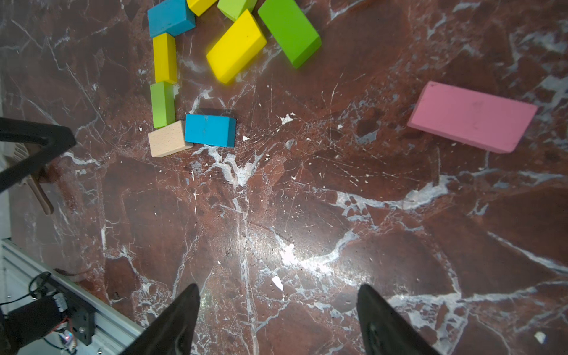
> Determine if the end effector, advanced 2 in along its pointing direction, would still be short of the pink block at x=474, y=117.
yes
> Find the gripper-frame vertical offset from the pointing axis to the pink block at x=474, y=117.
62 mm up
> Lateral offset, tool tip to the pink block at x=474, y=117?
130 mm right
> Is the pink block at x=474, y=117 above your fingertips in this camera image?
yes
